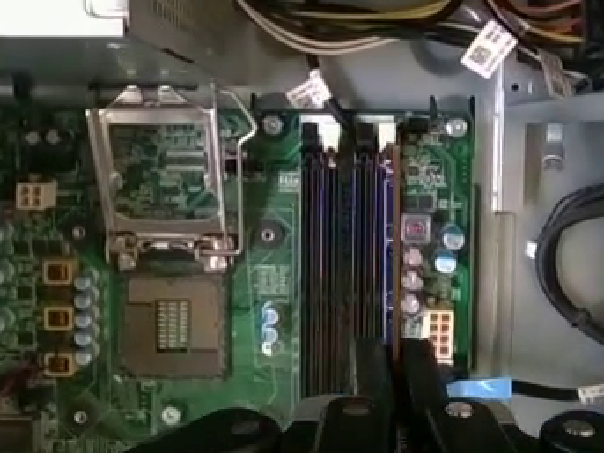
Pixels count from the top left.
[request] Distance of point 437,326 from the lens (m)? Answer in JSON.
[reply] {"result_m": 0.270}
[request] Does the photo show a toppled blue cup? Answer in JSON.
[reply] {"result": false}
